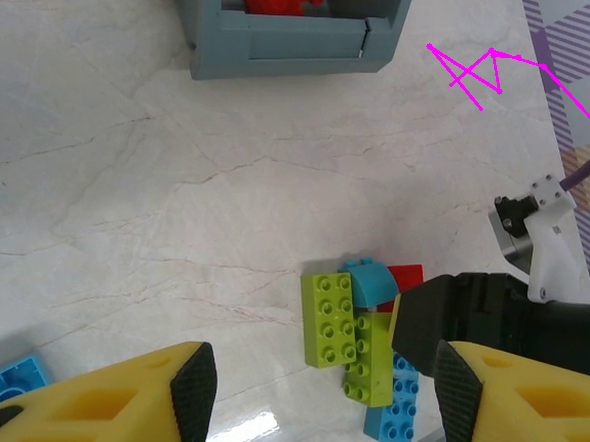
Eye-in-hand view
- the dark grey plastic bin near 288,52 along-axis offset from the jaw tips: 21 centimetres.
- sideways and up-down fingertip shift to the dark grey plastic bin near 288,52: Left: 2 centimetres / up: 5 centimetres.
